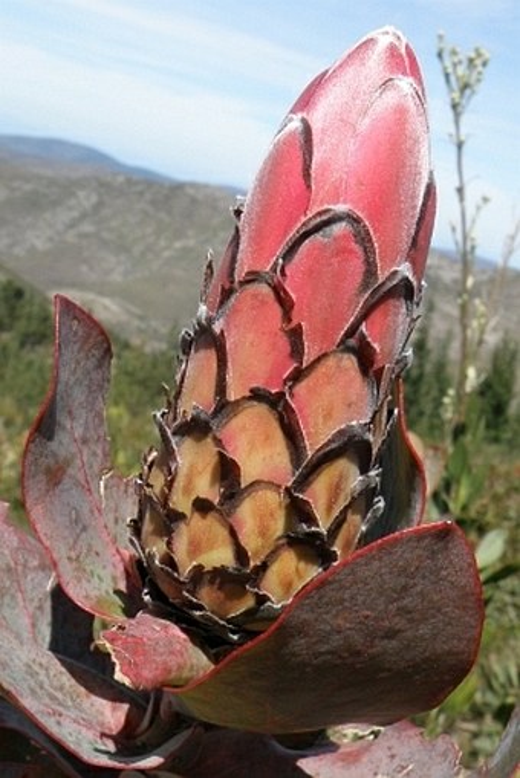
Measure the leaf with red margin at pixel (x=78, y=471) to the broad oval leaf at pixel (x=358, y=642), straight line. Tell me briefly. Somewhere around 93 millimeters.
How much distance separates the camera from the leaf with red margin at pixel (x=78, y=471)? Tell me briefly. It's roughly 390 millimeters from the lens.
Checking: how far is the broad oval leaf at pixel (x=358, y=642) from my camera right now? Tell me briefly. The camera is 325 millimeters from the broad oval leaf at pixel (x=358, y=642).
Give me the depth of pixel (x=89, y=399). Tell me briefly. Somewhere near 394 millimeters.
Pixel (x=300, y=168) is how far from the camera? Tell me briefly. It's roughly 348 millimeters from the lens.
